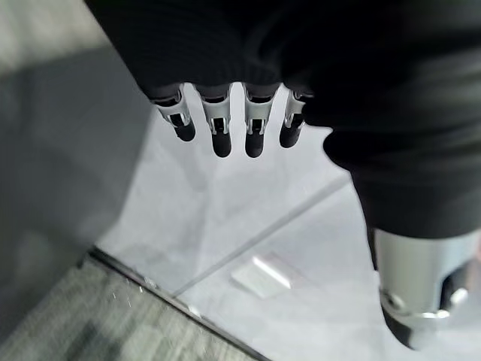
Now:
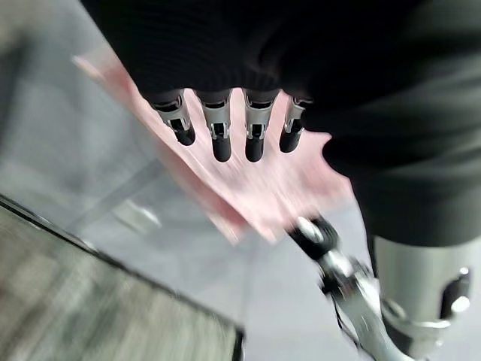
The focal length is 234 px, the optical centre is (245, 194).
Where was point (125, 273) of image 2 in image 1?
[239, 350]
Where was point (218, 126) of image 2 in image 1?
on the gripper
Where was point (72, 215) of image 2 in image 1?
[184, 277]
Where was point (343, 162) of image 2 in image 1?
on the gripper
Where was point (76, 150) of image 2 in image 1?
[197, 201]
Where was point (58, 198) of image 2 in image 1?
[173, 259]
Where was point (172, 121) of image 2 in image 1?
on the gripper
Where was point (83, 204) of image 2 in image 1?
[197, 264]
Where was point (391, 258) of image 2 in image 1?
on the gripper
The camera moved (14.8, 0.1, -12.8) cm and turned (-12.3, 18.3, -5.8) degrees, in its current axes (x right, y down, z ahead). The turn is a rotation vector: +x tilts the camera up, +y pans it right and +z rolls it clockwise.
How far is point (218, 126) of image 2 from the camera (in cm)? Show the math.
In image 1: it moves with the camera, so can't triangulate
Depth by eye ≈ 15.5 cm
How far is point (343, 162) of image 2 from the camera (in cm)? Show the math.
In image 1: it moves with the camera, so can't triangulate
Depth by eye ≈ 7.3 cm
